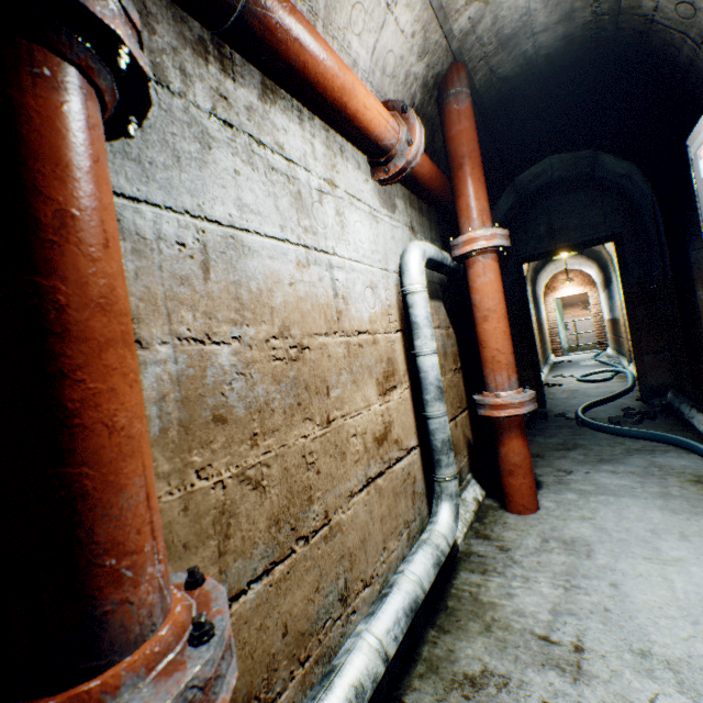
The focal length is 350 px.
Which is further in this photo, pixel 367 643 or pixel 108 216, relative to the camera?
pixel 367 643

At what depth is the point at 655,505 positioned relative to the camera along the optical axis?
2.10 m

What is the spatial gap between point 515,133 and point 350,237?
283 centimetres

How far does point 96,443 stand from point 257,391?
1.77 ft

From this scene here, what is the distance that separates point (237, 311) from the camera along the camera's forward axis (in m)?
1.02

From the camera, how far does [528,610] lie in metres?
1.47

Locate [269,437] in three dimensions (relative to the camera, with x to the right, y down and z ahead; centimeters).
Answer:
(-24, 26, 105)

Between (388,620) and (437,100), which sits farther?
(437,100)

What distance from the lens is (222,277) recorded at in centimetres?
99

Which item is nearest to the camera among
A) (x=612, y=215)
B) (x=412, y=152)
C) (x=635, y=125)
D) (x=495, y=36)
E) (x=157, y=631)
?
(x=157, y=631)

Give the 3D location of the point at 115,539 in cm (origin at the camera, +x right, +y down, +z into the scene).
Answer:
(-34, 27, 50)

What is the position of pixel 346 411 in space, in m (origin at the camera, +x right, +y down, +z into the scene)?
(-0.02, 0.24, 1.40)

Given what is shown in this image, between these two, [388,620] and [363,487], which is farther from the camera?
[363,487]

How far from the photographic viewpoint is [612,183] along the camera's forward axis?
436 cm

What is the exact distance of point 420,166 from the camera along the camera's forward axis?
2.05 metres

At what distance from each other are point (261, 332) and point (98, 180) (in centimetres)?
57

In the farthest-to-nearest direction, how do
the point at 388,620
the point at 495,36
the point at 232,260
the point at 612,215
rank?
1. the point at 612,215
2. the point at 495,36
3. the point at 388,620
4. the point at 232,260

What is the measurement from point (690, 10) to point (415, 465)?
2803 mm

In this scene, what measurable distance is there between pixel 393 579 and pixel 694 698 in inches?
36.6

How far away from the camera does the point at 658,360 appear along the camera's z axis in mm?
4359

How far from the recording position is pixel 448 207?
264 centimetres

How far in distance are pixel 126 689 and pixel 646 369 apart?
18.5 ft

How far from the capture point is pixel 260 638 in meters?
0.93
